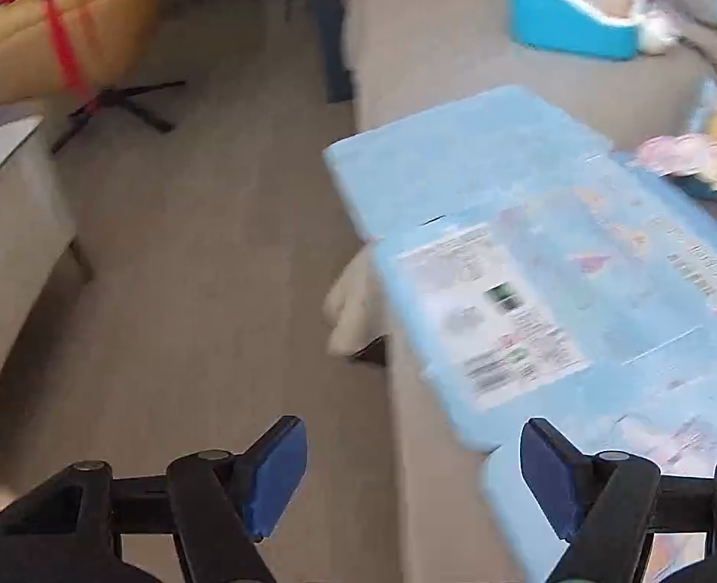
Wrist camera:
Measured point to point, the blue toy seen at 571,4 and the yellow chair seen at 70,17 are 144.4 centimeters apart.
Measured from the camera, the blue toy seen at 571,4 is 59.2 centimeters away.
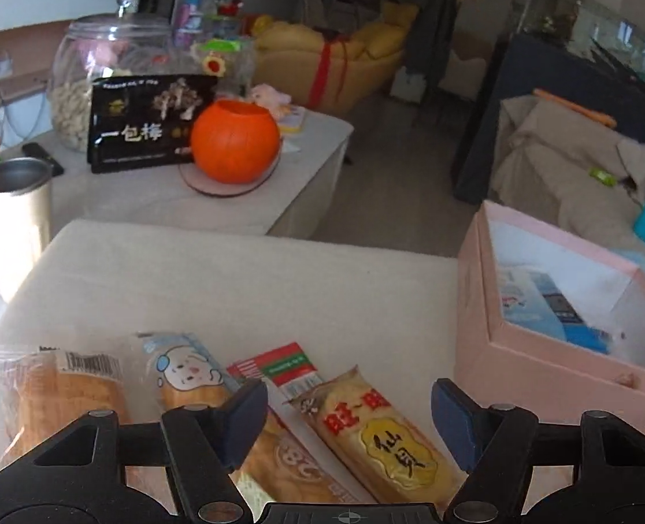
Measured point to point, the cream mug seen at 11,225 and the white table seen at 231,283 are 24.0 centimeters apart.
Measured from the camera, the cream mug seen at 11,225 is 33.8 centimeters away.
